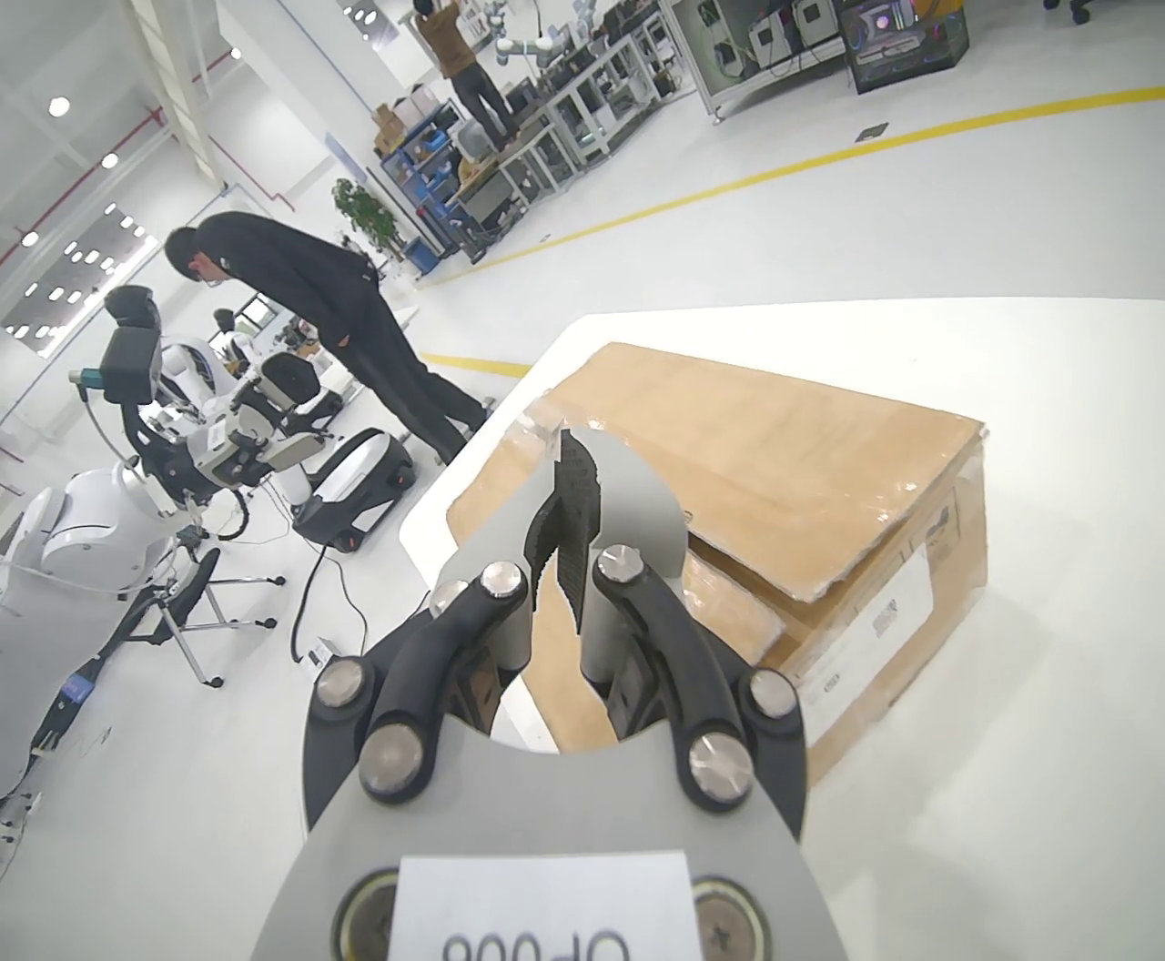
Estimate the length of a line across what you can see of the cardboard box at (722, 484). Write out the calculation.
Real size ~ 33.5 cm
Edge pixels: (567, 379), (946, 637)
Size in pixels = sqrt((946 - 567)**2 + (637 - 379)**2) = 458 px
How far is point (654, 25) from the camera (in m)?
3.957
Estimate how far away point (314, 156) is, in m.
5.627
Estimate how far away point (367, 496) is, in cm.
223.2
